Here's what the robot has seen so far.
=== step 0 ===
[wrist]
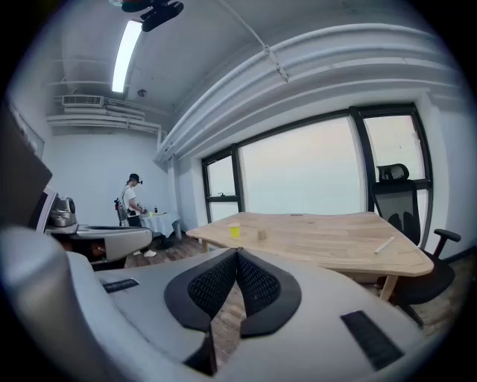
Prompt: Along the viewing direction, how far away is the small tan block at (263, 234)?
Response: It's 1.9ft away.

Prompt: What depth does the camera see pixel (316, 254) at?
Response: Looks like 1.2ft.

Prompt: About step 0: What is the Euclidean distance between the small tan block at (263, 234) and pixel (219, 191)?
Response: It comes to 5.3ft.

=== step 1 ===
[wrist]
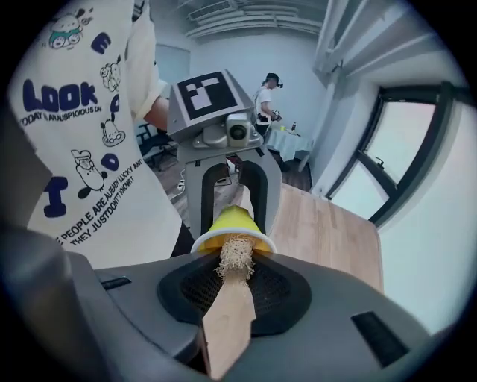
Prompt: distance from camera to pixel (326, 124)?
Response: 4.6ft or so.

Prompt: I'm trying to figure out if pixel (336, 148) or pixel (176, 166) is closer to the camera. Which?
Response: Closer: pixel (336, 148)

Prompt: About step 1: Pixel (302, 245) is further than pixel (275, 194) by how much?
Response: I'd say 0.6ft.

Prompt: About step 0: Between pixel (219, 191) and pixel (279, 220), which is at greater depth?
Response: Pixel (219, 191) is farther.

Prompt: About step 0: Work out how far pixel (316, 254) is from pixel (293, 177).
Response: 3.4ft or so.

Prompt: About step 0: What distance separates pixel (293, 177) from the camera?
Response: Roughly 4.1ft from the viewpoint.

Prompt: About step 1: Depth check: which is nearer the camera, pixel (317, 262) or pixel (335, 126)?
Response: I'd say pixel (317, 262).

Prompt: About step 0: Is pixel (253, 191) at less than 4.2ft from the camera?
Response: no

